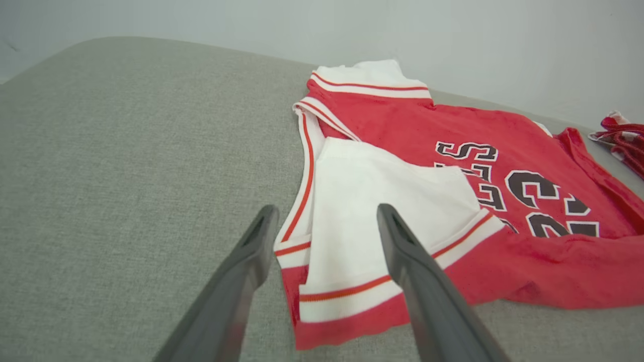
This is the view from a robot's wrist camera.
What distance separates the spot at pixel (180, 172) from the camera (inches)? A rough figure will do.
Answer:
about 7 inches
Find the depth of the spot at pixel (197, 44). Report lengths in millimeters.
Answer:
about 345 millimeters
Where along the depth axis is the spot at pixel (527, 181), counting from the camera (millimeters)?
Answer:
about 239 millimeters
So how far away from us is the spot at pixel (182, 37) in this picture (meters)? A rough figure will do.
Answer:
about 0.56 meters
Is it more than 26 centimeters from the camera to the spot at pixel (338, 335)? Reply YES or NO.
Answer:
NO
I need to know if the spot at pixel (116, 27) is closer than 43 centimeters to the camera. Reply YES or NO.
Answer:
NO
